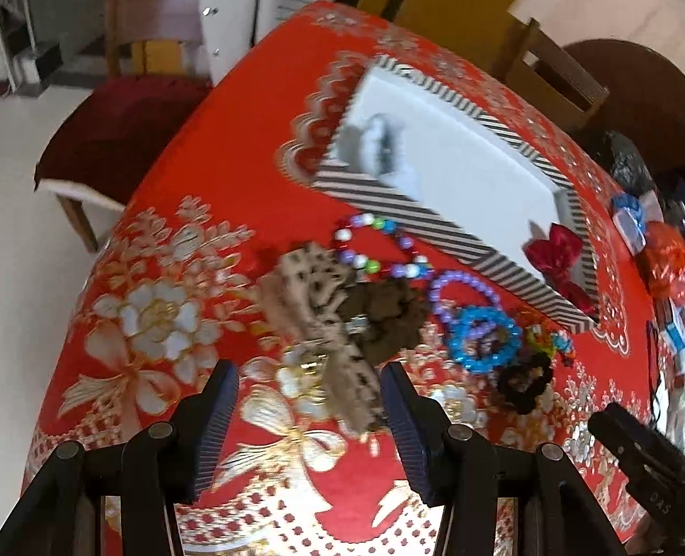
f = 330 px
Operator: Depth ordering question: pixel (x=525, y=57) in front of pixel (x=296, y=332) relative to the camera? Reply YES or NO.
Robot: NO
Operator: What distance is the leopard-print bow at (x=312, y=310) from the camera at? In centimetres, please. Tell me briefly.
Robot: I'd estimate 18.3 centimeters.
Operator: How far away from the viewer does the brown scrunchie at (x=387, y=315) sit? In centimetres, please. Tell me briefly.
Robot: Around 20.5 centimeters.
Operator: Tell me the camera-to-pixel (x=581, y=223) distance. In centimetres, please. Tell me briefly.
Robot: Around 35.1 centimeters.
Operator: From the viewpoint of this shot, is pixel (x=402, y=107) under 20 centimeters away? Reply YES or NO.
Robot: NO
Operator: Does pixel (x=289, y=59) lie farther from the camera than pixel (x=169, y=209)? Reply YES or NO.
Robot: YES
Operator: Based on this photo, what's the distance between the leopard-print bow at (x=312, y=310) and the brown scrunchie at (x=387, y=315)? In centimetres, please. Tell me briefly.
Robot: I get 5.0 centimeters.
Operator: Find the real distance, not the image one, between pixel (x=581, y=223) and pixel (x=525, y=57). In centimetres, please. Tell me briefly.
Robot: 74.6 centimeters
